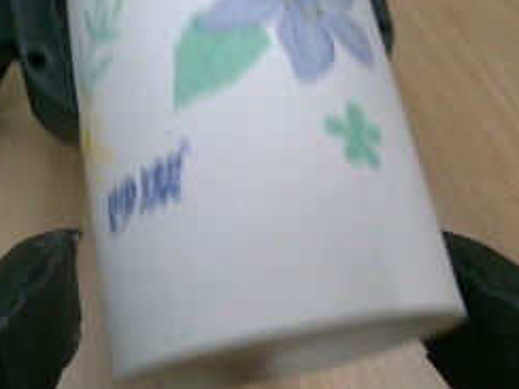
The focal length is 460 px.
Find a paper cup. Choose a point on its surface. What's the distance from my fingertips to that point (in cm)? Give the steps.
Where the fingertips would meet: pixel (241, 266), depth ≈ 11.2 cm
Paper cup: pixel (273, 258), depth ≈ 6.0 cm
Forward = object depth − fingertip depth = 6.0 − 11.2 = -5.2 cm
Right of the fingertips ≈ 0.0 cm
Down from the fingertips ≈ -0.5 cm
Distance = √(forward² + right² + down²) = √((-5.2)² + 0.0² + (-0.5)²) = 5.2 cm
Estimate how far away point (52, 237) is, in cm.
9.5
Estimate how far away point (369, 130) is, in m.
0.066
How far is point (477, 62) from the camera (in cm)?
28.6
